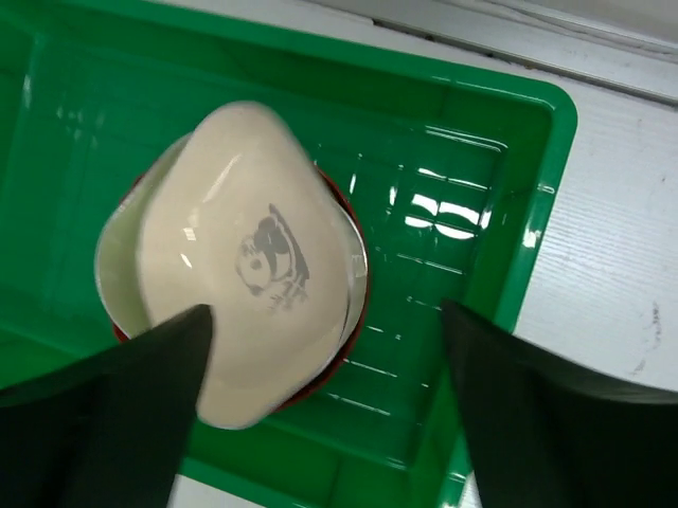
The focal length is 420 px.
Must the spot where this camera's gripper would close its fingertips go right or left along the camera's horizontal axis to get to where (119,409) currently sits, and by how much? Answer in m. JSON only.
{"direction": "left", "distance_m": 0.041}

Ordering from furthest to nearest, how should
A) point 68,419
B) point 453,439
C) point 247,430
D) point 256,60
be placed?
point 247,430 > point 256,60 > point 453,439 > point 68,419

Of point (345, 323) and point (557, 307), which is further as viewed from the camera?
point (557, 307)

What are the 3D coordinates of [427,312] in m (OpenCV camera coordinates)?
(0.054, 0.035, 0.263)

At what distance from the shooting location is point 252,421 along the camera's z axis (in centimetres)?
22.5

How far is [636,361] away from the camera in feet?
0.815

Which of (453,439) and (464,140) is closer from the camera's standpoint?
(453,439)

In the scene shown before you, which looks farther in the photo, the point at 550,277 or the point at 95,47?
the point at 95,47

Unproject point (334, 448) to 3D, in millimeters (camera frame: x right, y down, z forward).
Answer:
(-4, 125, 271)

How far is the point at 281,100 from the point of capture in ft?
0.892

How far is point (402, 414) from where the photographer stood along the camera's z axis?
26.7 centimetres

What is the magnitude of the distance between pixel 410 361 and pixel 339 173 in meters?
0.129

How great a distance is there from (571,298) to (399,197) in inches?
4.79

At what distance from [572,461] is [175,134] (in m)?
0.292

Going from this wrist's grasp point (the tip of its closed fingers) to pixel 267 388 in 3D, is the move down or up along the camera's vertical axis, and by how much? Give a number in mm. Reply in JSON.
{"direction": "down", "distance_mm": 52}

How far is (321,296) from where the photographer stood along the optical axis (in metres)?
0.218

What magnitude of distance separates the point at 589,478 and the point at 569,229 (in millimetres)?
221

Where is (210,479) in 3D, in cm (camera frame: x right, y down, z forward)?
(-7.2, 12.3, 22.8)

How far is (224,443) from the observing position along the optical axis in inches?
9.88

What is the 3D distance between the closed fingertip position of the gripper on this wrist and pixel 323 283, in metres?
0.068

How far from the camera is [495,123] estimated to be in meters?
0.225

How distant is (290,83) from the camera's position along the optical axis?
253mm

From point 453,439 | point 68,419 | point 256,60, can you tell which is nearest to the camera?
point 68,419

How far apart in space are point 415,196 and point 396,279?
54 millimetres

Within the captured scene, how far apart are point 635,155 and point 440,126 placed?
4.60 inches

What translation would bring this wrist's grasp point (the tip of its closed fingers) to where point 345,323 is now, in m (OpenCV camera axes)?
(0.008, 0.015, 0.069)

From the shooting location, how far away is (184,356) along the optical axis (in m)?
0.122
